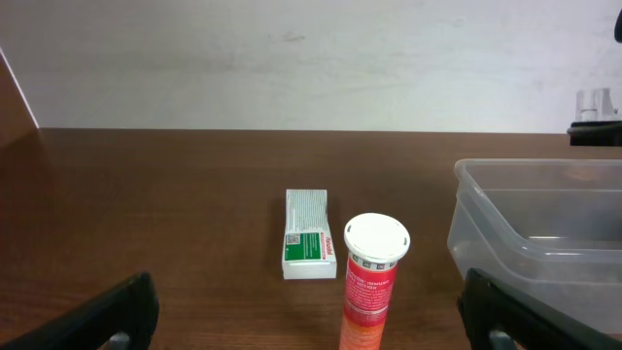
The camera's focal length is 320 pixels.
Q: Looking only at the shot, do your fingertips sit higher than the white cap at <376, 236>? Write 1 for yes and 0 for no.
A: 0
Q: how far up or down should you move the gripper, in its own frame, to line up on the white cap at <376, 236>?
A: 2.7 cm down
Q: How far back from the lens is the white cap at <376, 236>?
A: About 16.2 cm
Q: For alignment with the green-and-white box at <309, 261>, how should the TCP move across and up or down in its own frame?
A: 0.1 cm to the left, then 12.9 cm down
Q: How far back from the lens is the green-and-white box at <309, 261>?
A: About 29.4 cm
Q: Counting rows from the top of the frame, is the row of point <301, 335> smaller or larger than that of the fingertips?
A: Larger
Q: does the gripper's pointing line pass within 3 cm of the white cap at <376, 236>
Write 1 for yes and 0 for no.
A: 0
